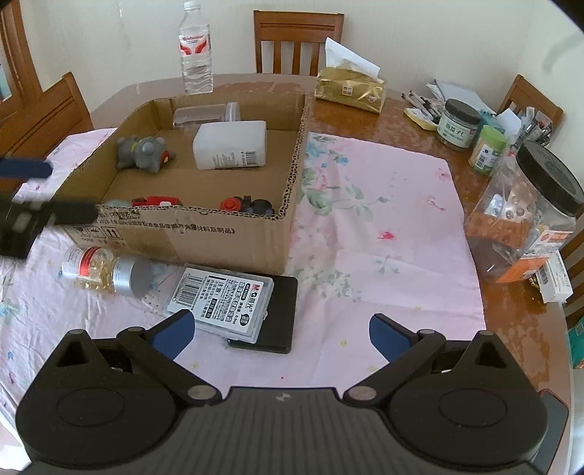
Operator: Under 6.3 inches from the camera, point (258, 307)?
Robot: No.
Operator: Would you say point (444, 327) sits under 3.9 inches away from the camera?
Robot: No.
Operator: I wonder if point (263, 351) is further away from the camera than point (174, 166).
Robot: No.
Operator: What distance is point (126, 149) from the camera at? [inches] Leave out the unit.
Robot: 11.6
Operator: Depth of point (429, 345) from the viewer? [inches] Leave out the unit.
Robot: 3.0
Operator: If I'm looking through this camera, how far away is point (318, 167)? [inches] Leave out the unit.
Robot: 13.5
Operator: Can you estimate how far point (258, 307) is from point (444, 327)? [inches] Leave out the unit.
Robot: 6.8
